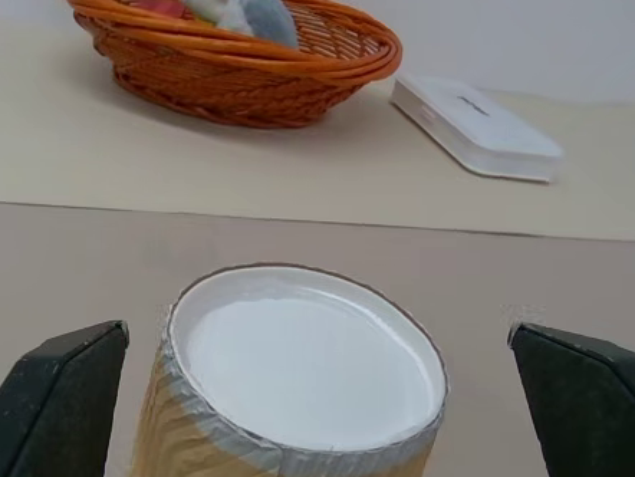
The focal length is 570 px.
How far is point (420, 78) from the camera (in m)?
0.571
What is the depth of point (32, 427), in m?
0.064
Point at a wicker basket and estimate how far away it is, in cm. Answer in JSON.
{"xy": [204, 71], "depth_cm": 39.6}
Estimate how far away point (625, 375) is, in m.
0.073
